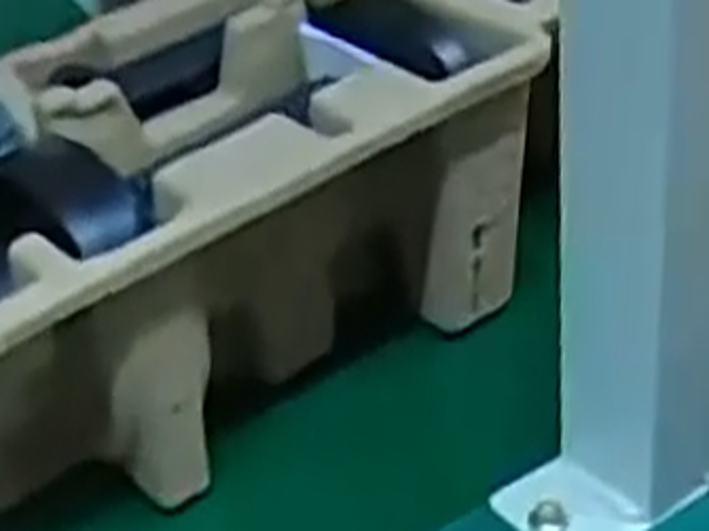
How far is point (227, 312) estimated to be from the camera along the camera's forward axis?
0.511 m

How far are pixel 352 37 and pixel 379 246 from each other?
8.4 centimetres

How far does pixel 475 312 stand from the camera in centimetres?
58.2

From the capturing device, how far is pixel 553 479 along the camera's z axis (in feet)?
1.617

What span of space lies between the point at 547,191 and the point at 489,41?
69mm

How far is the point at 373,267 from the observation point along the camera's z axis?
60.6 cm

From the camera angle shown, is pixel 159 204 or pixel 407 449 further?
pixel 407 449

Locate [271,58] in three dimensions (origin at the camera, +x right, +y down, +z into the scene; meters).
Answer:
(-0.029, -0.073, 0.563)

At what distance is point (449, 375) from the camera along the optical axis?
578mm

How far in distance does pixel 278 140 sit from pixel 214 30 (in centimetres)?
10.1

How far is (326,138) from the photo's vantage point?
48.9 cm

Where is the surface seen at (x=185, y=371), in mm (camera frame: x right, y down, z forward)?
(-52, 32, 488)

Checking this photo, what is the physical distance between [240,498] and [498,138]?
14.6 cm

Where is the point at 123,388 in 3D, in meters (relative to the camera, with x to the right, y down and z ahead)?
(-0.069, 0.037, 0.476)

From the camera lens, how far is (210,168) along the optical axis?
47.5 cm

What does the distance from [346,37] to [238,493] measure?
0.527 ft

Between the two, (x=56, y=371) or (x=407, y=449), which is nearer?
(x=56, y=371)

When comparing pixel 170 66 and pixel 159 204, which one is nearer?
pixel 159 204

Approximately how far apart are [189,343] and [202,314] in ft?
0.033

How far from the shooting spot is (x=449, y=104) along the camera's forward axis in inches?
19.46

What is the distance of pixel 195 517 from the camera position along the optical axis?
526 millimetres
